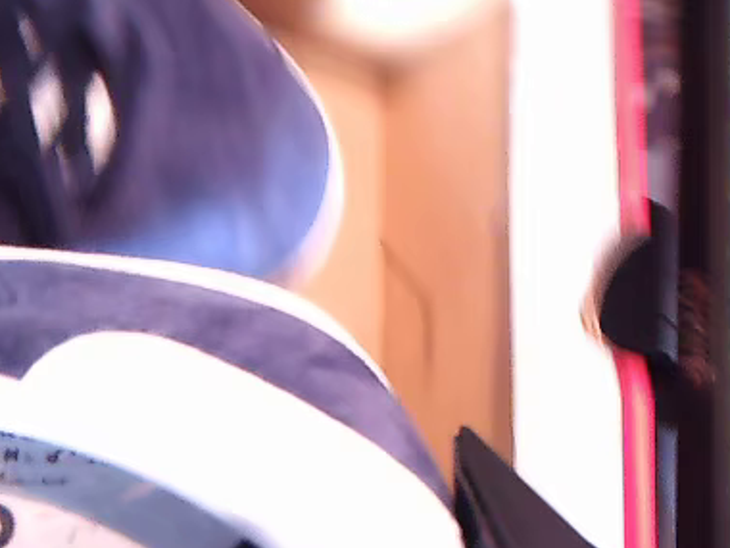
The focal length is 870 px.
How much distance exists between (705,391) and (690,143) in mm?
74

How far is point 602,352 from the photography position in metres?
0.226

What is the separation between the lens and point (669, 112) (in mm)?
259

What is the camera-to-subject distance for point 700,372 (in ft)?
0.808

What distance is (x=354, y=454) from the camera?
91 mm

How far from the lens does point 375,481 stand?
0.089 metres

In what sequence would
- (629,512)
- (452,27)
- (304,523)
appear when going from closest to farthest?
1. (304,523)
2. (629,512)
3. (452,27)

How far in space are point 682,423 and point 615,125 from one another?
8.7cm

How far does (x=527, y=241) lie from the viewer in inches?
9.76

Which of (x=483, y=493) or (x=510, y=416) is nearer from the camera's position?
(x=483, y=493)

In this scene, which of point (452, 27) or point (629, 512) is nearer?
point (629, 512)

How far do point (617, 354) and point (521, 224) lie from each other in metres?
0.048

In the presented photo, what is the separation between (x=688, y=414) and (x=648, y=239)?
0.052m

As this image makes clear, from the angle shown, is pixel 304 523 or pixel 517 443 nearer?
pixel 304 523

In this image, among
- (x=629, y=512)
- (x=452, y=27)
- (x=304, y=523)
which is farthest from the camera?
(x=452, y=27)

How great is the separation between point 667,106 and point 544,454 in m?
0.111

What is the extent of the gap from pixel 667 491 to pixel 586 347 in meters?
0.049

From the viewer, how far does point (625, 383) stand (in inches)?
8.78

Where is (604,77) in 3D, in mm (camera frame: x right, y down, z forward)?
(67, -55, 243)

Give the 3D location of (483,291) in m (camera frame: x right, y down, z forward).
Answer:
(0.035, 0.005, 0.259)

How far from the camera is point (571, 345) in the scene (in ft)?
0.758

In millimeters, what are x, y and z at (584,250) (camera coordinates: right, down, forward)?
(60, -6, 235)

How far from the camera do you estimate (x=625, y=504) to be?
0.216 m
